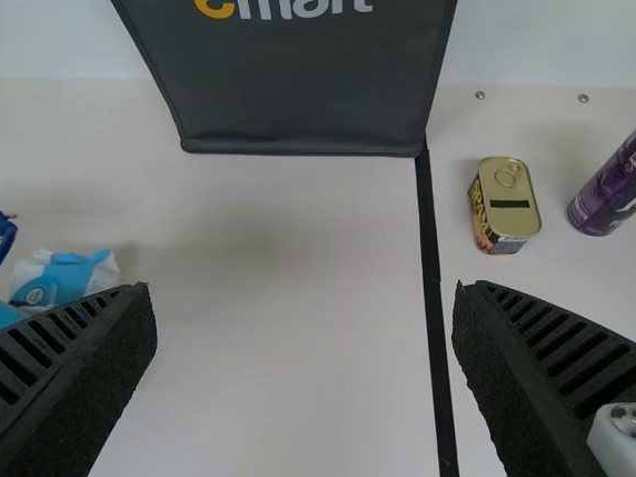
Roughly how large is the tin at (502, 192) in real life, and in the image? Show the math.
Physical size ≈ 10.9 cm
Edge pixels: (497, 157), (511, 253)
Size in the image = sqrt((511 - 497)^2 + (253 - 157)^2) = 97 px
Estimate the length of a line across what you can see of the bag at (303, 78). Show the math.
Physical size ≈ 29.2 cm
Edge pixels: (155, 78), (437, 78)
Size in the image = 437 - 155 = 282 px
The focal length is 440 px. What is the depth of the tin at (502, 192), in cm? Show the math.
Depth = focal length * physical size / size in the image = 440 * 10.9 / 97 = 49.4 cm
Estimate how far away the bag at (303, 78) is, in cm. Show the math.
Depth = focal length * physical size / size in the image = 440 * 29.2 / 282 = 45.6 cm
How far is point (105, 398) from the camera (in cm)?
8.7
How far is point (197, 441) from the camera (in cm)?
40.4
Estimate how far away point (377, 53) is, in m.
0.421
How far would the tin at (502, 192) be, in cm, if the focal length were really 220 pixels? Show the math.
Depth = focal length * physical size / size in the image = 220 * 10.9 / 97 = 24.7 cm
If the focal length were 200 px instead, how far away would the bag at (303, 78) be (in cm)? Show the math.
Depth = focal length * physical size / size in the image = 200 * 29.2 / 282 = 20.7 cm
